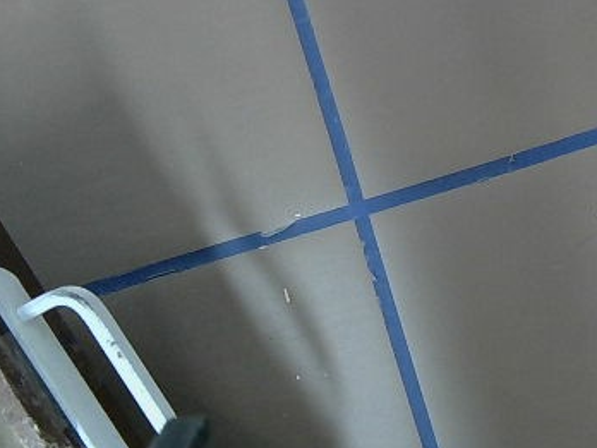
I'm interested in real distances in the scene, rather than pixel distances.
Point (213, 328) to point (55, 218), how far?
0.119 m
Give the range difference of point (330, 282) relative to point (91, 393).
0.131 m
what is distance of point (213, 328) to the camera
0.514 m
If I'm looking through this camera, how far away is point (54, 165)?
0.515 m
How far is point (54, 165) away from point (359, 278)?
0.200 m
